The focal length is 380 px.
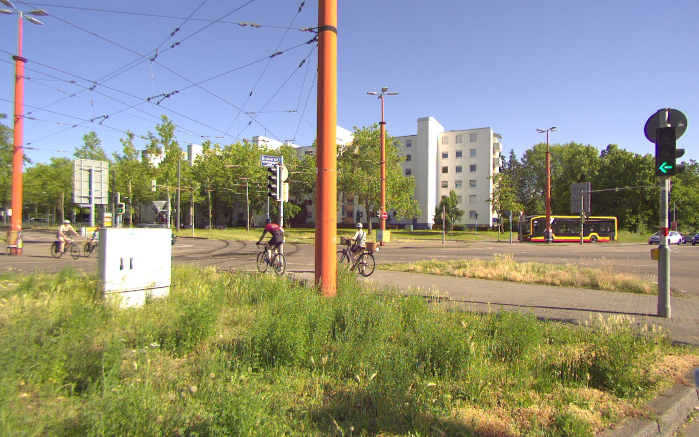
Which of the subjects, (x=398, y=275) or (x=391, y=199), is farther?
(x=391, y=199)

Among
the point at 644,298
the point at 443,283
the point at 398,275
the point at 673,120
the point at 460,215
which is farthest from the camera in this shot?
the point at 460,215

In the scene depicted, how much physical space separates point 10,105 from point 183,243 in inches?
528

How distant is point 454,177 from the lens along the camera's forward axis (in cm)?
7242

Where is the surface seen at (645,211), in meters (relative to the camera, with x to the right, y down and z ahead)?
(52.31, -1.12, 66.90)

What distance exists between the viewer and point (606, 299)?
7.75m

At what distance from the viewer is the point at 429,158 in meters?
70.9

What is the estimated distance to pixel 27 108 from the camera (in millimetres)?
18969

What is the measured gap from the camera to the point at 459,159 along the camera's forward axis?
72.0 meters

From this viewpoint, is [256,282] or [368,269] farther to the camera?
[368,269]

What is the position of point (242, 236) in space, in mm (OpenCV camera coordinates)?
(-10928, 1795, 38471)

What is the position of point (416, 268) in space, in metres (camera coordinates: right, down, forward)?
(2.27, 1.63, 12.84)

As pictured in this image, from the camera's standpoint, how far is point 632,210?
59.9m

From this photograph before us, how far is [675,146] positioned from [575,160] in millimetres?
80567

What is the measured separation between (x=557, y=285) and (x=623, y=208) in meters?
59.4

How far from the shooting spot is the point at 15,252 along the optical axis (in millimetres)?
19598

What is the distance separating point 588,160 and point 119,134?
82421 mm

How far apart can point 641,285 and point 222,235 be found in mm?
37585

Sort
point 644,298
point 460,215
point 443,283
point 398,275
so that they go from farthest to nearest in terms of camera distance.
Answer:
point 460,215 > point 398,275 > point 443,283 > point 644,298

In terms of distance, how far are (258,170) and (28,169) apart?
44.2 m

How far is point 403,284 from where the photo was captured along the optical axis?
9.39 metres

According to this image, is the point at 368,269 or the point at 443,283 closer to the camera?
the point at 443,283

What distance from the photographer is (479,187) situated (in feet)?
230
